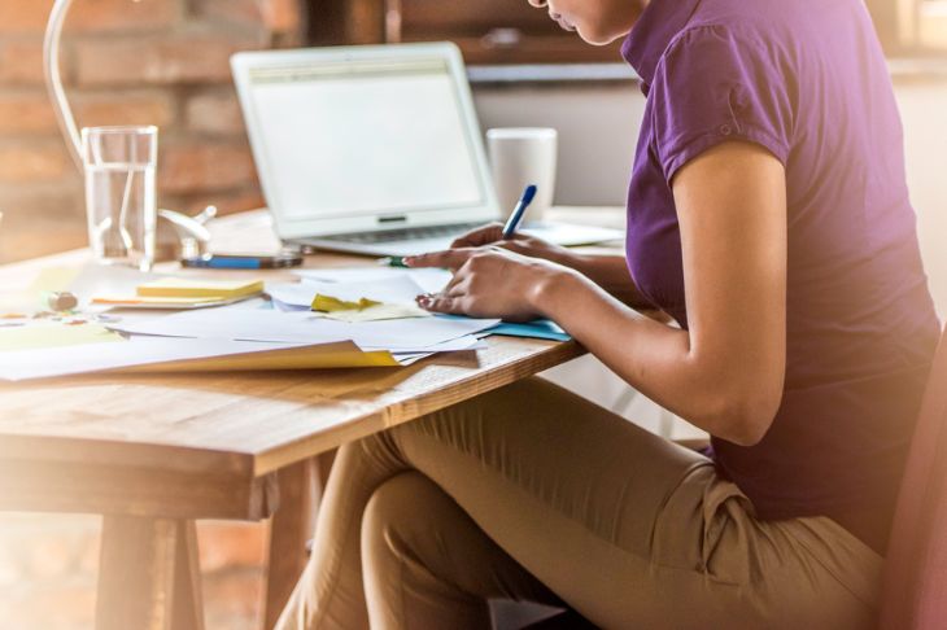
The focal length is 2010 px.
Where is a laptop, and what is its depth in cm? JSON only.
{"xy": [371, 148], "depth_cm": 211.9}
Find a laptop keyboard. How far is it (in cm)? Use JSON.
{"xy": [404, 233], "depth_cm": 208.8}
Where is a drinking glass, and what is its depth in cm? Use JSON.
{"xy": [121, 193], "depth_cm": 190.1}
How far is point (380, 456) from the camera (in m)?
1.675
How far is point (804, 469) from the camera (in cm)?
151.0
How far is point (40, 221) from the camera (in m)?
2.329
